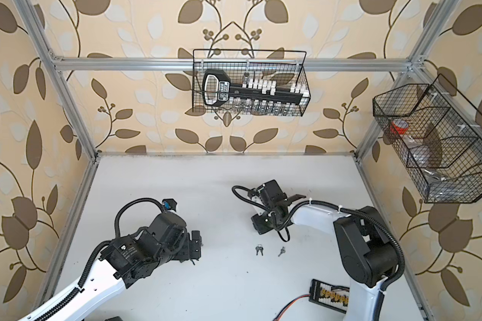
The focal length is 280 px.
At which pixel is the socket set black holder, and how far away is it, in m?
(260, 92), 0.846 m
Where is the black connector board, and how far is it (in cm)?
(331, 296), 82.8 cm
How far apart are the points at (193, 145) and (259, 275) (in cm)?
61.5
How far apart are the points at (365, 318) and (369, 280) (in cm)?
13.6
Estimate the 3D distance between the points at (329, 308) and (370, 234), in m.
0.359
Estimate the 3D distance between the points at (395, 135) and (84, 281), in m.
0.894
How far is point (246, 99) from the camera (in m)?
0.882
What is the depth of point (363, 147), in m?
1.210
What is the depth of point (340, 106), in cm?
108.6
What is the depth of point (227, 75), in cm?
84.2
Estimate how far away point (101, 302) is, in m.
0.478
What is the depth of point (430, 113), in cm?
82.7
